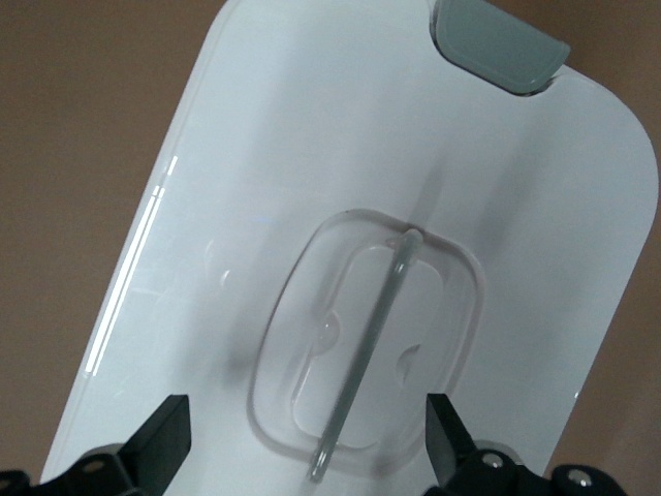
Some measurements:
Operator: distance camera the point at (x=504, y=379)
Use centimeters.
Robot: The camera is 20.9 cm from the point at (x=504, y=379).
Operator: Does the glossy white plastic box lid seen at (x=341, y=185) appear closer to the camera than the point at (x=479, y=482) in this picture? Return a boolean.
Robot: False
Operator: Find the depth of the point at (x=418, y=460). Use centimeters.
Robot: 20.9 cm or so.
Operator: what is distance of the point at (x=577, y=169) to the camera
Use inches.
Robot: I'd estimate 7.9 in.
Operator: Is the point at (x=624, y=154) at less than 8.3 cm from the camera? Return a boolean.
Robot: False
